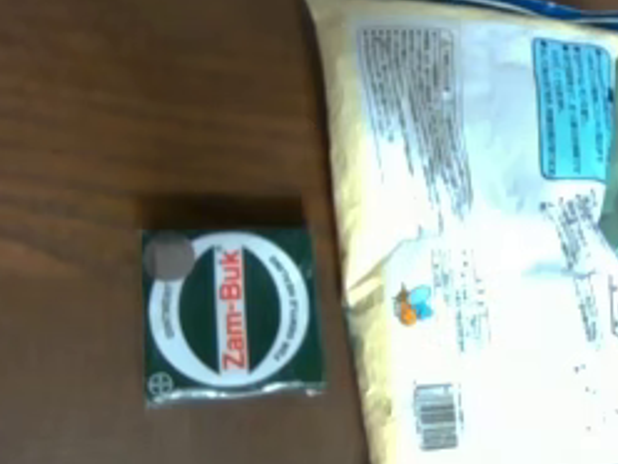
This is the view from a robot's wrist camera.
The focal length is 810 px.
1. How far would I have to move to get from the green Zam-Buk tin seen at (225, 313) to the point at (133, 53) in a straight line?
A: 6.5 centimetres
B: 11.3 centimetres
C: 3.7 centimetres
B
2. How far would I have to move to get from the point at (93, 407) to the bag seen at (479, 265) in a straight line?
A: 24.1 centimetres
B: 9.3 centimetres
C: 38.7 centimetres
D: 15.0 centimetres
D
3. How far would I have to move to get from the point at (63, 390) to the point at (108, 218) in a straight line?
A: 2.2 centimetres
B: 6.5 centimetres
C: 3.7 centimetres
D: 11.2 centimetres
B
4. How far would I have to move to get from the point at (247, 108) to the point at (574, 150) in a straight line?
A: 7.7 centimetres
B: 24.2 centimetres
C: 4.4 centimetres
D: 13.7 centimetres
D
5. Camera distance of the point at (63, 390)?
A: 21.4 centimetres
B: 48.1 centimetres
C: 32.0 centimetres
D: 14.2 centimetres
C
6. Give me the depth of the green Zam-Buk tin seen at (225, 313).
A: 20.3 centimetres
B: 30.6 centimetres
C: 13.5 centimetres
B
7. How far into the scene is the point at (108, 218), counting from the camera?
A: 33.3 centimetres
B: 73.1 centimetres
A
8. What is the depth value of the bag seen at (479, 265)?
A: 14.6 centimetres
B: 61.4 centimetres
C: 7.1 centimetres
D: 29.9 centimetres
D
